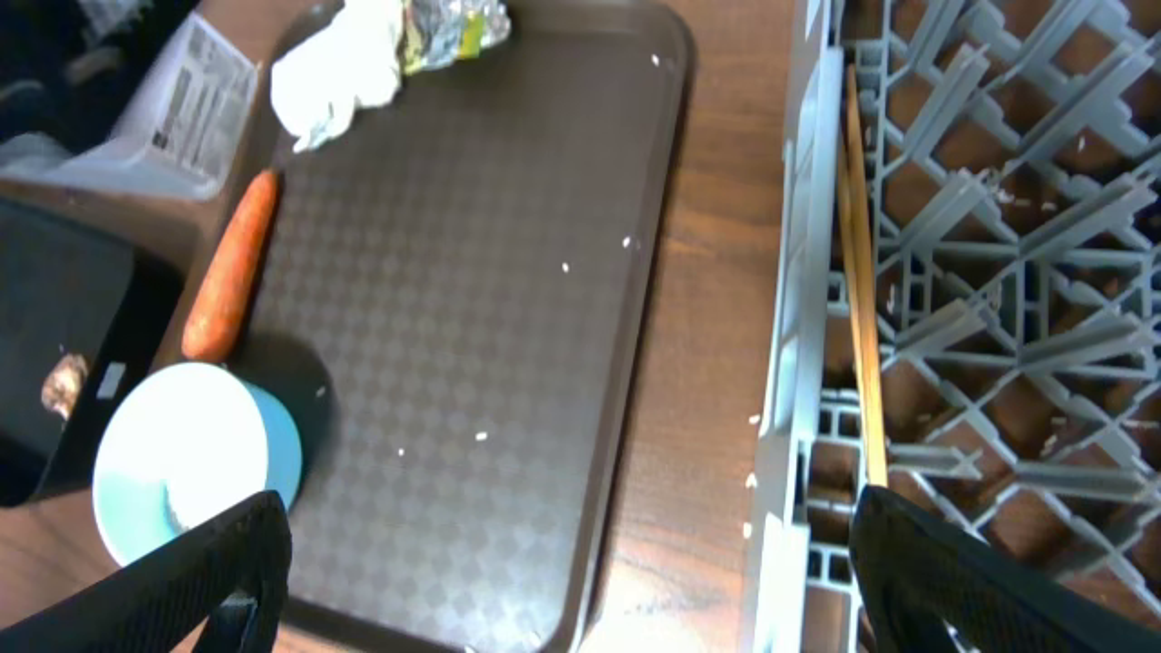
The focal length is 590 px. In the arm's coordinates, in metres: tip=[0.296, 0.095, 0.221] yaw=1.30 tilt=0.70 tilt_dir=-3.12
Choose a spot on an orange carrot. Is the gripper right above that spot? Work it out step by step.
Orange carrot: at (224, 292)
Spot straight below the gripper: (680, 490)
Gap right in the image ≈ -0.285 m
Gap up in the image ≈ 0.120 m
Image right, in the arm's axes = (cos(yaw), sin(yaw)) = (cos(1.30), sin(1.30)) = (0.267, 0.964)
Image up, in the arm's axes = (-sin(yaw), cos(yaw)) = (-0.964, 0.267)
Move = gap right × image right + gap up × image up = -0.285 × (0.267, 0.964) + 0.120 × (-0.964, 0.267) = (-0.192, -0.243) m
Target = tip + move = (0.296, 0.095) + (-0.192, -0.243) = (0.104, -0.148) m
Length of the move = √((-0.192)² + (-0.243)²) = 0.310 m
Lined up (within 0.02 m)? 0.310 ≥ 0.02, so no
